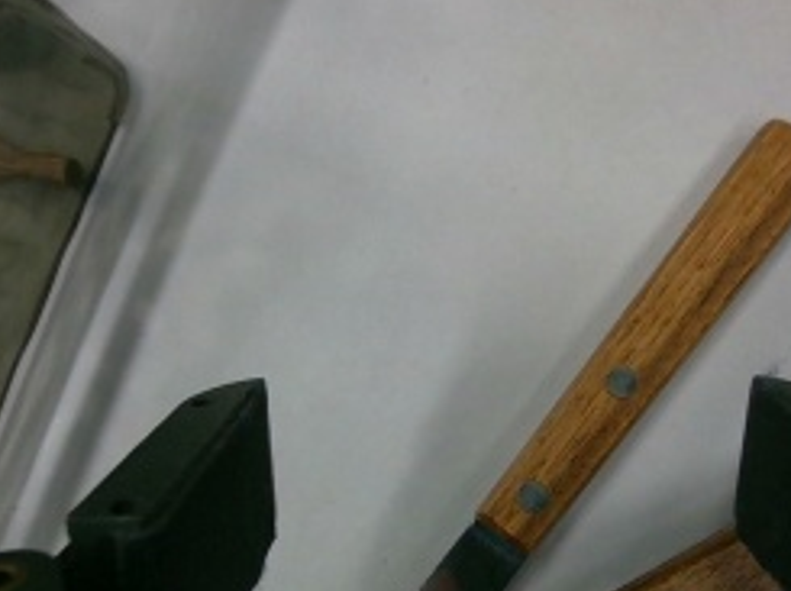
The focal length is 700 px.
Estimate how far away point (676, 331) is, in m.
0.132
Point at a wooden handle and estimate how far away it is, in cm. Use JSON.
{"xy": [786, 163], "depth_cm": 13.3}
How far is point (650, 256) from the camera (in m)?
0.146
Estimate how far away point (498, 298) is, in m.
0.149
